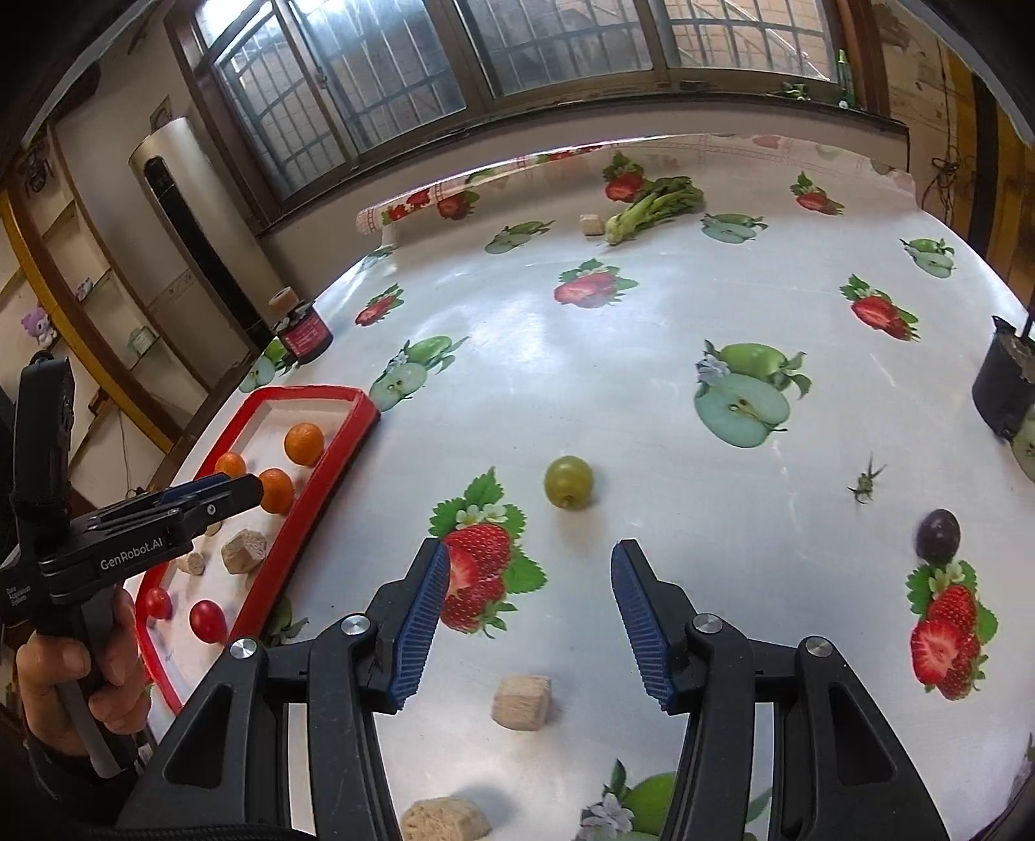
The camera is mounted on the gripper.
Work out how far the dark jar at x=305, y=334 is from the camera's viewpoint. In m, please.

Roughly 0.398 metres

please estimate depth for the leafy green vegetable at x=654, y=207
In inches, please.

Roughly 14.5 inches

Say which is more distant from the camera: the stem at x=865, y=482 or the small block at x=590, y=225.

The small block

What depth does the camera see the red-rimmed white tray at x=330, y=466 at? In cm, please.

Roughly 25.2 centimetres

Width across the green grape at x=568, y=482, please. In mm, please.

Roughly 25 millimetres

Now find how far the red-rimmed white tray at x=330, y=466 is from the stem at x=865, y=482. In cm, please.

Roughly 33.1 centimetres

